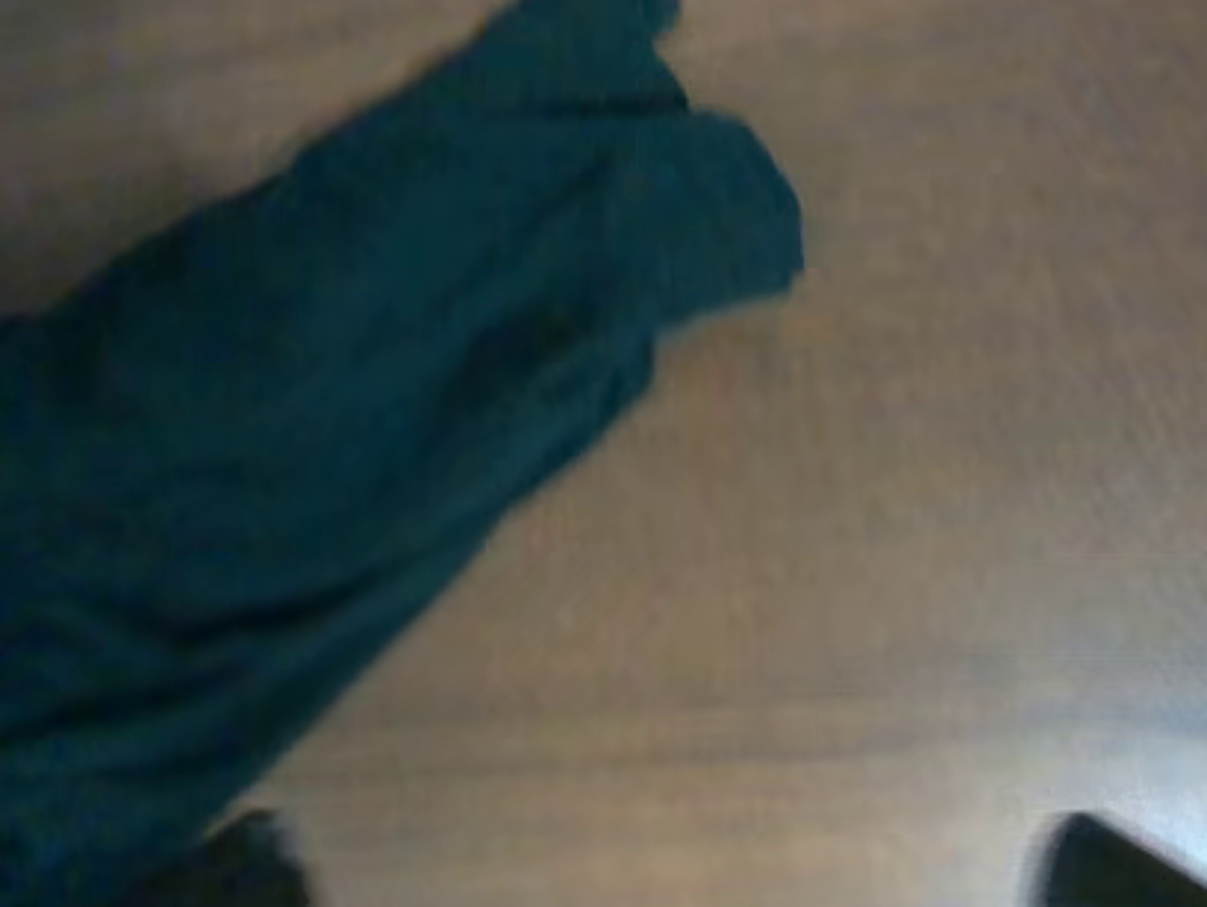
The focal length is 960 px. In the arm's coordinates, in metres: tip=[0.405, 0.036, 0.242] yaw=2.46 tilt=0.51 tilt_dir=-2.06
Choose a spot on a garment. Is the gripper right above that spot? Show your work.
Garment: at (122, 513)
Spot straight below the gripper: (739, 659)
Offset right in the picture ≈ -0.239 m
Offset up in the picture ≈ 0.051 m
Picture right, in the arm's axes = (cos(yaw), sin(yaw)) = (cos(2.46), sin(2.46)) = (-0.777, 0.630)
Picture up, in the arm's axes = (-sin(yaw), cos(yaw)) = (-0.630, -0.777)
Move = offset right × picture right + offset up × picture up = -0.239 × (-0.777, 0.630) + 0.051 × (-0.630, -0.777) = (0.154, -0.190) m
Goal = tip + move = (0.405, 0.036) + (0.154, -0.190) = (0.559, -0.154) m
Length of the move = √(0.154² + (-0.190)²) = 0.245 m
Lined up (within 0.02 m)? 0.245 ≥ 0.02, so no
